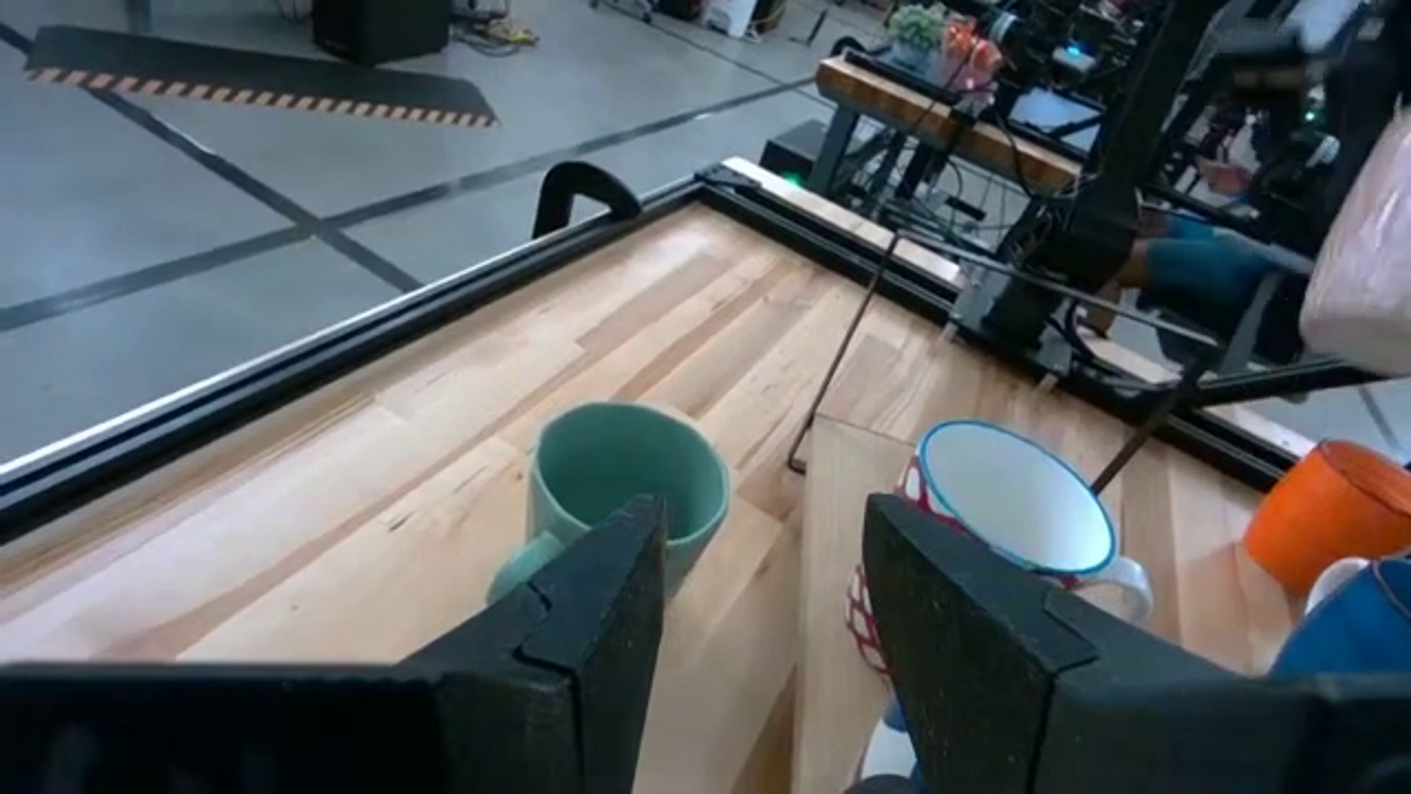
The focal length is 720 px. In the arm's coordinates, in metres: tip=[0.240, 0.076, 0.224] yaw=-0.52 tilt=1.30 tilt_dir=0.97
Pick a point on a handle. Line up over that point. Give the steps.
Handle: pixel (1125, 572)
Where the gripper would land: below the image
Offset right in the image ≈ 0.192 m
Offset up in the image ≈ 0.114 m
Image right, in the arm's axes = (cos(yaw), sin(yaw)) = (cos(-0.52), sin(-0.52)) = (0.868, -0.497)
Image up, in the arm's axes = (-sin(yaw), cos(yaw)) = (0.497, 0.868)
Move = offset right * image right + offset up * image up = 0.192 * (0.868, -0.497) + 0.114 * (0.497, 0.868) = (0.223, 0.004) m
New position = tip + move = (0.240, 0.076) + (0.223, 0.004) = (0.463, 0.080) m
Distance to move = sqrt(0.223^2 + 0.004^2) = 0.223 m
Lined up already (within 0.02 m)? 0.223 >= 0.02, so no
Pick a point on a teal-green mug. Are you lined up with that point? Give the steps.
Teal-green mug: pixel (614, 453)
Where the gripper would land: below the image
Offset right in the image ≈ -0.015 m
Offset up in the image ≈ 0.195 m
Image right, in the arm's axes = (cos(yaw), sin(yaw)) = (cos(-0.52), sin(-0.52)) = (0.868, -0.497)
Image up, in the arm's axes = (-sin(yaw), cos(yaw)) = (0.497, 0.868)
Move = offset right * image right + offset up * image up = -0.015 * (0.868, -0.497) + 0.195 * (0.497, 0.868) = (0.084, 0.177) m
New position = tip + move = (0.240, 0.076) + (0.084, 0.177) = (0.324, 0.253) m
Distance to move = sqrt(0.084^2 + 0.177^2) = 0.196 m
Lined up (within 0.02 m)? 0.196 >= 0.02, so no
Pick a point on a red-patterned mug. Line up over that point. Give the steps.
Red-patterned mug: pixel (986, 481)
Where the gripper would land: below the image
Offset right in the image ≈ 0.134 m
Offset up in the image ≈ 0.144 m
Image right, in the arm's axes = (cos(yaw), sin(yaw)) = (cos(-0.52), sin(-0.52)) = (0.868, -0.497)
Image up, in the arm's axes = (-sin(yaw), cos(yaw)) = (0.497, 0.868)
Move = offset right * image right + offset up * image up = 0.134 * (0.868, -0.497) + 0.144 * (0.497, 0.868) = (0.188, 0.058) m
New position = tip + move = (0.240, 0.076) + (0.188, 0.058) = (0.428, 0.134) m
Distance to move = sqrt(0.188^2 + 0.058^2) = 0.197 m
Lined up already (within 0.02 m)? 0.197 >= 0.02, so no
